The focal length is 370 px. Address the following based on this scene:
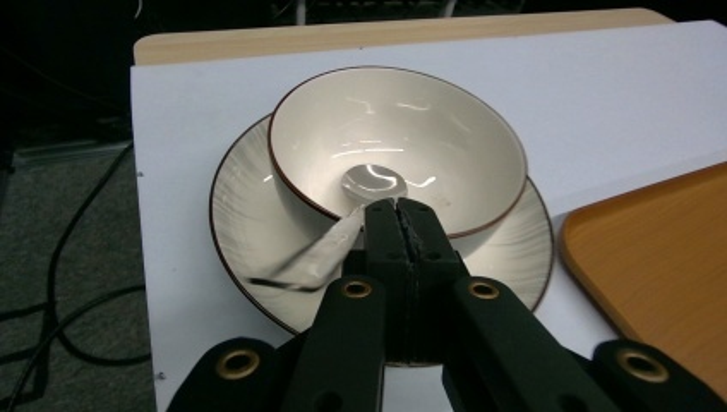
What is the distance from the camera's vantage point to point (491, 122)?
188 millimetres

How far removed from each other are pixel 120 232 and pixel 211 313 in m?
0.932

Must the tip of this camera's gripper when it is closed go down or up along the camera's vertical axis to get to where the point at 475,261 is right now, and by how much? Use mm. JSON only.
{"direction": "down", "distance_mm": 24}

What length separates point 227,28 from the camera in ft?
4.594

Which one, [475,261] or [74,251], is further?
[74,251]

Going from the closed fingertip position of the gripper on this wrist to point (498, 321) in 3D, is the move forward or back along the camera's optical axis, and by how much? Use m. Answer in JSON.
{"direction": "back", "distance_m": 0.051}

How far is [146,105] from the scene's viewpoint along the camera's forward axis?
26.7 centimetres

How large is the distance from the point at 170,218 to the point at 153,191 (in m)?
0.025

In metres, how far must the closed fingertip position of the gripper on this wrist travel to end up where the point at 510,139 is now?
0.096

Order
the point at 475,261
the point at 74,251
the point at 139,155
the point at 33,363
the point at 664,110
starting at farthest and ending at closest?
1. the point at 74,251
2. the point at 33,363
3. the point at 664,110
4. the point at 139,155
5. the point at 475,261

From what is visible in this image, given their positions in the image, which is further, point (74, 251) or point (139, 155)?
point (74, 251)

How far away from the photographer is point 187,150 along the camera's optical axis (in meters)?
0.246

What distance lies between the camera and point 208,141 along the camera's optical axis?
25.3 cm

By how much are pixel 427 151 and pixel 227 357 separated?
17.5 cm

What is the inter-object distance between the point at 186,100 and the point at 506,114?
10.46 inches

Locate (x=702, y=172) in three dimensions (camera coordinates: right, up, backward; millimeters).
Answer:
(270, 27, -295)

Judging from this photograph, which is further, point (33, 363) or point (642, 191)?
point (33, 363)

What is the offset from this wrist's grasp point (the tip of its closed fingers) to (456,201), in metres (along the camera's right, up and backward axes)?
(0.041, 0.010, -0.091)

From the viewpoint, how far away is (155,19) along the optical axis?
4.321 feet

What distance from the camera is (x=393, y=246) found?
87 mm

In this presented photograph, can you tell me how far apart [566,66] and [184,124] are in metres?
0.393

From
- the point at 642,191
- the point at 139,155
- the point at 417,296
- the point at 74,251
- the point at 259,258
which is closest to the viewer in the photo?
the point at 417,296

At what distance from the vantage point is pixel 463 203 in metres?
0.200

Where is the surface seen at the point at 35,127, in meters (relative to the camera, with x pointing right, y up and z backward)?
(-0.934, 0.223, -1.050)

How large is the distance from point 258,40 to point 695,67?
1.706ft

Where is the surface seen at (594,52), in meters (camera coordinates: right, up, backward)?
(0.275, 0.183, -0.440)

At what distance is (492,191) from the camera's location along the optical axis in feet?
0.581
